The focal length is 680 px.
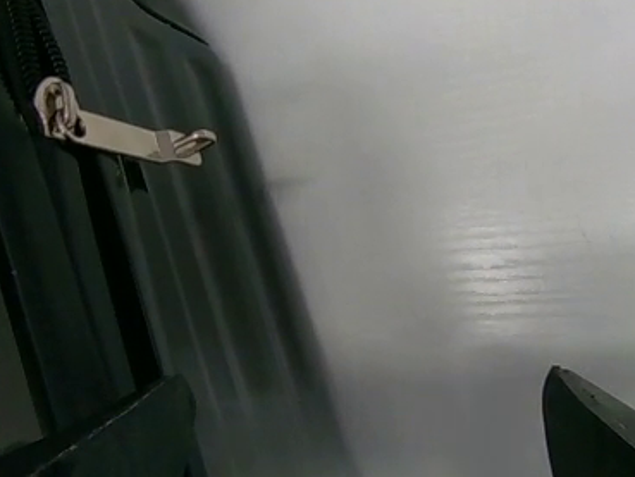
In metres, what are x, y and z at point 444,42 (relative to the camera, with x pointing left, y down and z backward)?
(-0.048, -0.074, -0.259)

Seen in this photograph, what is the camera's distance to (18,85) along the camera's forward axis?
0.569ft

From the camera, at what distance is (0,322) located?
0.15 m

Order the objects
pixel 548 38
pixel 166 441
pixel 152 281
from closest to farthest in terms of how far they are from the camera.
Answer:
pixel 166 441, pixel 152 281, pixel 548 38

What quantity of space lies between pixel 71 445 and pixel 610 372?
0.18 m

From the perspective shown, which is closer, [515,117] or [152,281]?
[152,281]

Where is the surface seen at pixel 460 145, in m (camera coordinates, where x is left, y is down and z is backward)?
(-0.053, -0.034, -0.253)

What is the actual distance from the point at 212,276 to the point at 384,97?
0.10 meters

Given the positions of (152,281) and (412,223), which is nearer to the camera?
(152,281)

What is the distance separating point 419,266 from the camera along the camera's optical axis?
257 mm

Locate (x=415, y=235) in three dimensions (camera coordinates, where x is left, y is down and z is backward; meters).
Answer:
(-0.038, -0.001, -0.259)

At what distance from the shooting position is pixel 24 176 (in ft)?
0.54

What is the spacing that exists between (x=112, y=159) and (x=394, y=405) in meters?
0.14

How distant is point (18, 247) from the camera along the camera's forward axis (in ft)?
0.52

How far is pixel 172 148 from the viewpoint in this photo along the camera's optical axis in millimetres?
221

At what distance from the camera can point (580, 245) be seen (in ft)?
0.75

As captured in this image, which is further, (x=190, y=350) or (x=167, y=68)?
(x=167, y=68)

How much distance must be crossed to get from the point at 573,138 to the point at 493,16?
2.19 inches

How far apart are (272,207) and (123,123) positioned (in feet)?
0.32

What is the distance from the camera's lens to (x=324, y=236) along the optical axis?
0.28m

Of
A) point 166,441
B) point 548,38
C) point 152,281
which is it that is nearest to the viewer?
point 166,441

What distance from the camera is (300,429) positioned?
0.24 metres

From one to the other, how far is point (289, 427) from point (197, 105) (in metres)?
0.12
